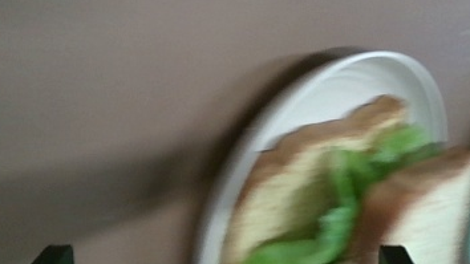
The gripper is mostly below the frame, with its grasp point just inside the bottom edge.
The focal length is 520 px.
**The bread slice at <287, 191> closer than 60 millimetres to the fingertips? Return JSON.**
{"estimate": false}

